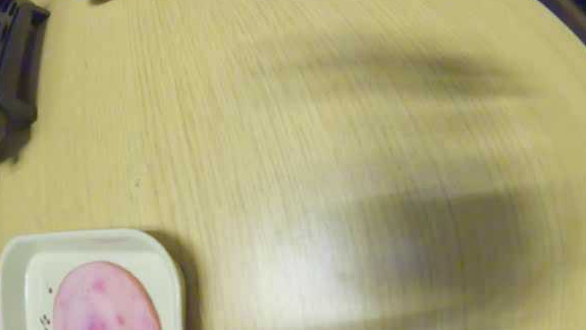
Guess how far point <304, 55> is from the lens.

Around 16.0 cm.

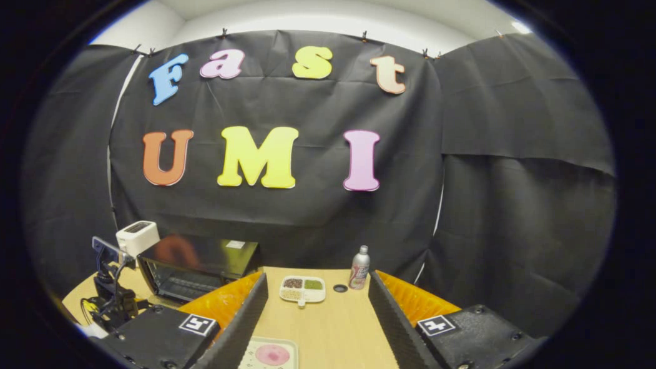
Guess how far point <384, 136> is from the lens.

Around 87.3 cm.

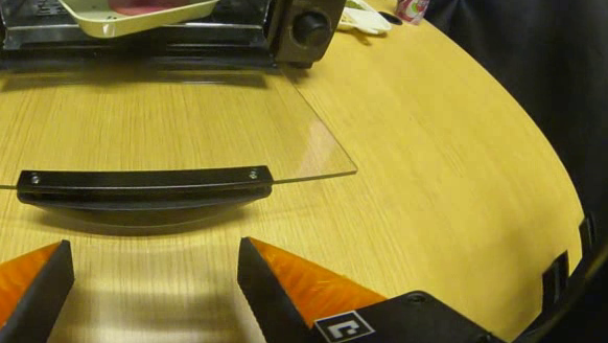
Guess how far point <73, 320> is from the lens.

Around 12.6 cm.

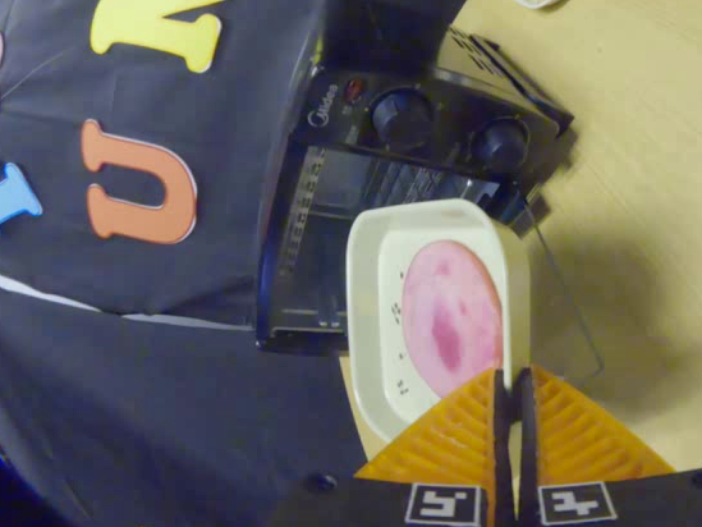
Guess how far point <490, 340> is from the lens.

Around 14.8 cm.

